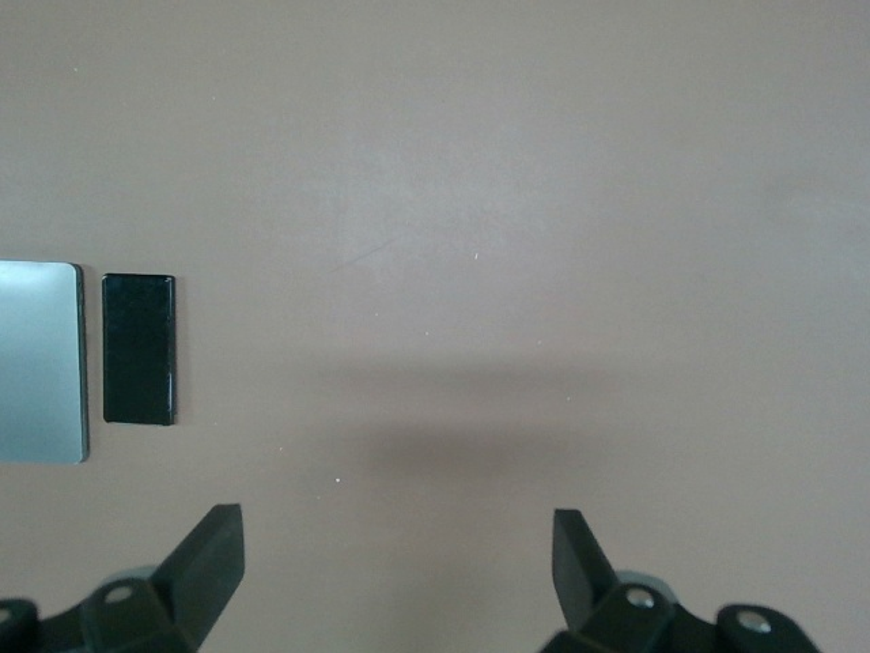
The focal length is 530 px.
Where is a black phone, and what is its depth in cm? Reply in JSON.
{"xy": [137, 299], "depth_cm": 53.5}
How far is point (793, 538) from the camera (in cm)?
56.2
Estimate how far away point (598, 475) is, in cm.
55.7
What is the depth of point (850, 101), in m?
0.518
